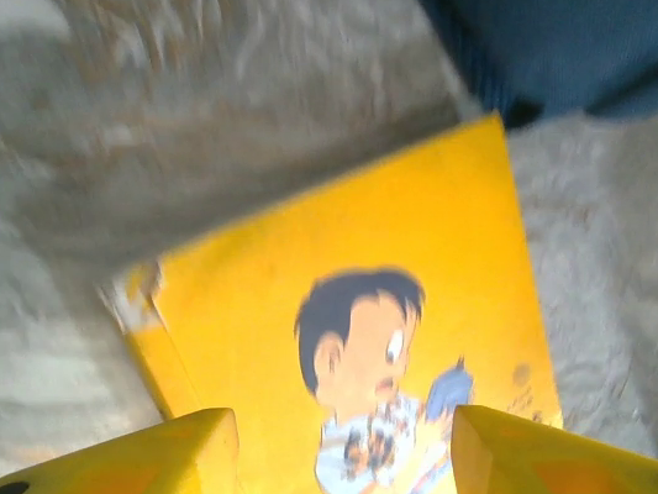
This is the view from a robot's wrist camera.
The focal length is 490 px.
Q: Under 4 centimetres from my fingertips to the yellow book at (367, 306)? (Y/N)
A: N.
